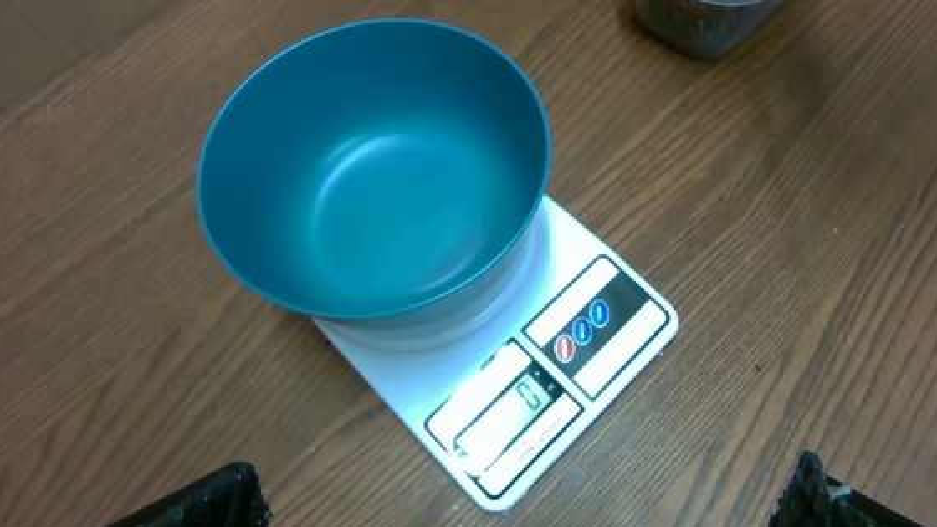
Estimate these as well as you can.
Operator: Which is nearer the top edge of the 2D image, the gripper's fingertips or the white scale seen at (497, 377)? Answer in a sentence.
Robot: The white scale seen at (497, 377) is nearer the top of the 2D image than the gripper's fingertips.
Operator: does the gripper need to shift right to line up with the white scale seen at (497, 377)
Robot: No
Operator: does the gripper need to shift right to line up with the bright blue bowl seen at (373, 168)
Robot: No
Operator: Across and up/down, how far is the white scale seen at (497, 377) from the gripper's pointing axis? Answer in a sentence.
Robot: It's 18 mm left and 94 mm down in the gripper's frame.
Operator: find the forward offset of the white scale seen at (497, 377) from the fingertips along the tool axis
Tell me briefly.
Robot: 177 mm or so.
